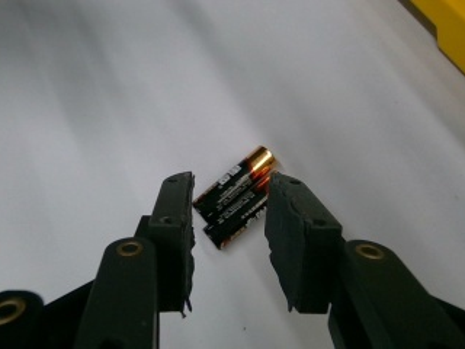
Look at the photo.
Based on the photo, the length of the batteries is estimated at 4.9 centimetres.
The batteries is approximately 2.5 centimetres in width.
